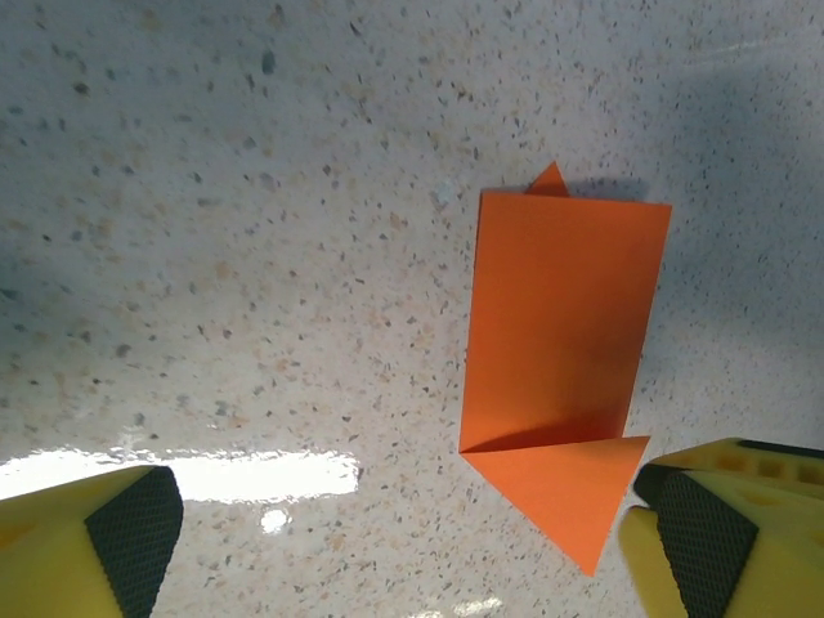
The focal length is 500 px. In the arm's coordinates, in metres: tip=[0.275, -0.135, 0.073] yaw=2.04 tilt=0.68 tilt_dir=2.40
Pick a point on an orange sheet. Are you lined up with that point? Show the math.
Orange sheet: at (564, 264)
Going straight down, the gripper lands at: (285, 383)
Error right in the image ≈ 0.117 m
Error up in the image ≈ 0.023 m
Image right, in the arm's axes = (cos(yaw), sin(yaw)) = (cos(2.04), sin(2.04)) = (-0.452, 0.892)
Image up, in the arm's axes = (-sin(yaw), cos(yaw)) = (-0.892, -0.452)
Move = error right · image right + error up · image up = 0.117 · (-0.452, 0.892) + 0.023 · (-0.892, -0.452) = (-0.073, 0.094) m
Goal = tip + move = (0.275, -0.135) + (-0.073, 0.094) = (0.202, -0.041) m
Length of the move = √((-0.073)² + 0.094²) = 0.119 m
Lined up (within 0.02 m)? 0.119 ≥ 0.02, so no
